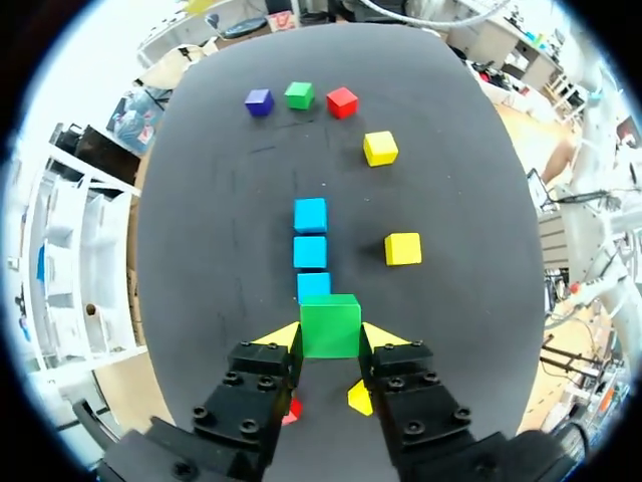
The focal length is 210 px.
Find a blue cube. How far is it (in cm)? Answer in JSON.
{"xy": [311, 211], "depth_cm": 20.7}
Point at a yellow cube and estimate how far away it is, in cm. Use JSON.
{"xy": [402, 245], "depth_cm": 19.8}
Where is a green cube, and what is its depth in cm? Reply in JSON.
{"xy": [331, 316], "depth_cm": 10.0}
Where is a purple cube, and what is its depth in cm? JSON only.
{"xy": [259, 102], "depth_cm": 23.4}
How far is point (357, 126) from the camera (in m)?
0.25
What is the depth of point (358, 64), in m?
0.27
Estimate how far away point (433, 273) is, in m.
0.22
